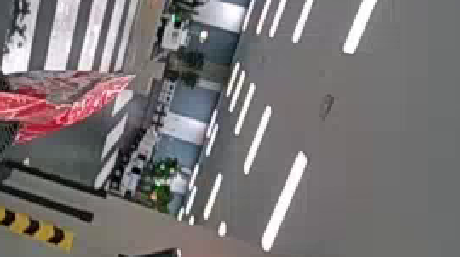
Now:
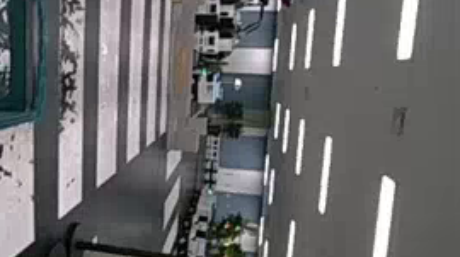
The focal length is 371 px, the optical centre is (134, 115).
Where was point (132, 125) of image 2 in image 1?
[85, 57]
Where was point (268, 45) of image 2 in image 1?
[243, 3]
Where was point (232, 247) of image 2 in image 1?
[162, 187]
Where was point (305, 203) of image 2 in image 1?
[235, 162]
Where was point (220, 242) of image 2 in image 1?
[153, 180]
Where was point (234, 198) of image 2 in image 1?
[176, 143]
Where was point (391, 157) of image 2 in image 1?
[312, 138]
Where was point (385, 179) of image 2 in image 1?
[300, 156]
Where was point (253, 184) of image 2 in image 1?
[196, 134]
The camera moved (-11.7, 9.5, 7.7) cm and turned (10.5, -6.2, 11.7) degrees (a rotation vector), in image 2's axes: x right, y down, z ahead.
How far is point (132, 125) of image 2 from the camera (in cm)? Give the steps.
Same point in image 1: (85, 57)
Lens distortion: small
Without the rotation = (85, 57) rotated by (-10.5, 6.2, -11.7) degrees = (122, 132)
Disparity in x = 122 - 132 = -10 px
Pixels from centre = 122 - 134 = -12 px
Depth = (focal length * move right - pixels from centre * move ahead) / disparity = (371 * (-11.7) - (-12) * 7.7) / (-10) = (-4340.7 - (-92.4)) / (-10) = -4248.3 / (-10) = 424.8 cm
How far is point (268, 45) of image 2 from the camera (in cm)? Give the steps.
Same point in image 1: (243, 3)
Lens distortion: small
Without the rotation = (243, 3) rotated by (-10.5, 6.2, -11.7) degrees = (264, 48)
Disparity in x = 264 - 268 = -4 px, too small to triangulate
Depth ≈ 1351.4 cm
